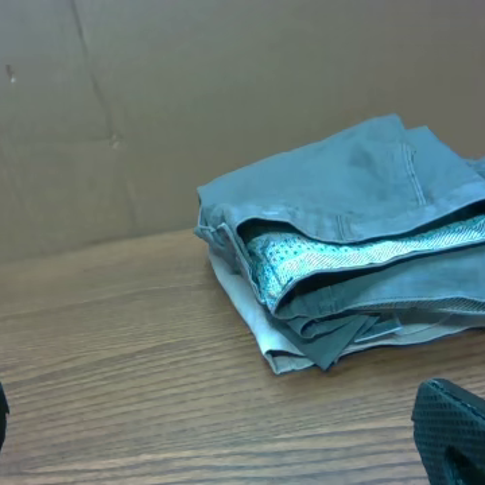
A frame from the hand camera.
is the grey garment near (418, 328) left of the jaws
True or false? false
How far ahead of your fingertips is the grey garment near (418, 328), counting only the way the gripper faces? roughly 0.205 meters
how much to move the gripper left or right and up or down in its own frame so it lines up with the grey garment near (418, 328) 0.159 meters to the right / 0.128 meters down
